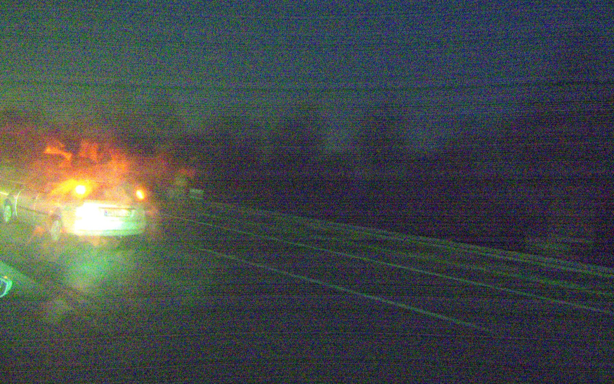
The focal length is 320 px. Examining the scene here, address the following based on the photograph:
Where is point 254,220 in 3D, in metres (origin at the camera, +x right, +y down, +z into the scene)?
(-2.88, 0.99, 16.79)

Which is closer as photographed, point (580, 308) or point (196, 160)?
point (580, 308)

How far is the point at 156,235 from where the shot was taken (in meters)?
6.18

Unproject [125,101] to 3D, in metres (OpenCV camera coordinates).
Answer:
(-19.95, -10.39, 34.36)

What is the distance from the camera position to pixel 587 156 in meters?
15.2

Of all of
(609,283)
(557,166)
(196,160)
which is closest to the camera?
(609,283)

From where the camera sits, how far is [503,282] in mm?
8830

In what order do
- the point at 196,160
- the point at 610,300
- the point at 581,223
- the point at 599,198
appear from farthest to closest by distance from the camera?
the point at 196,160, the point at 581,223, the point at 599,198, the point at 610,300

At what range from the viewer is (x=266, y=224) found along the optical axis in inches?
622

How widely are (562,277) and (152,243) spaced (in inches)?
499

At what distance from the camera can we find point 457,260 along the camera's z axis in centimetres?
1190

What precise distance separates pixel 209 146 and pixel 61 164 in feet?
76.9

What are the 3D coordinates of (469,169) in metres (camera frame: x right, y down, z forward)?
(9.88, -1.85, 19.32)

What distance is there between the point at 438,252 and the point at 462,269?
3.11 m

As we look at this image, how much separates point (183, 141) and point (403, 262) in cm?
2700

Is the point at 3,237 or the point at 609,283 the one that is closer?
the point at 3,237

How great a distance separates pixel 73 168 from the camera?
38140 mm

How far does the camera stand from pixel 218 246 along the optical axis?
8607 millimetres

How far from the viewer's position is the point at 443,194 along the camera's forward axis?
61.6 feet

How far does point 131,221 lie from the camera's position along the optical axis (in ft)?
18.9

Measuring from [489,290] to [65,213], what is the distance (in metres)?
9.09

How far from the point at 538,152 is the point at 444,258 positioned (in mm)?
8561

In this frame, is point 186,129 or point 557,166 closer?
point 557,166
